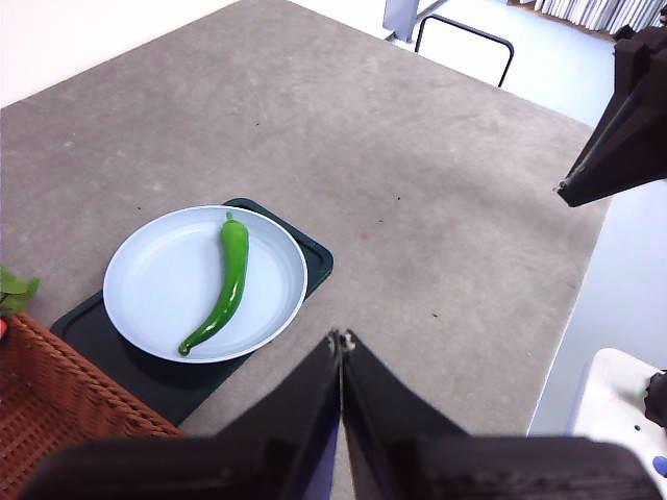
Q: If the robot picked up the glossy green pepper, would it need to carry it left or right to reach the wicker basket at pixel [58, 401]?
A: left
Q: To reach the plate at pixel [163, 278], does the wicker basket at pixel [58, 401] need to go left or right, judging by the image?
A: right
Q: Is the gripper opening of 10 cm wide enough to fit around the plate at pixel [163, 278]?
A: no
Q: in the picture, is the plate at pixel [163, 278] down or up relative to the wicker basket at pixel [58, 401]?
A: up
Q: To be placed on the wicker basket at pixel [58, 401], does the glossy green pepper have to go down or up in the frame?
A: down
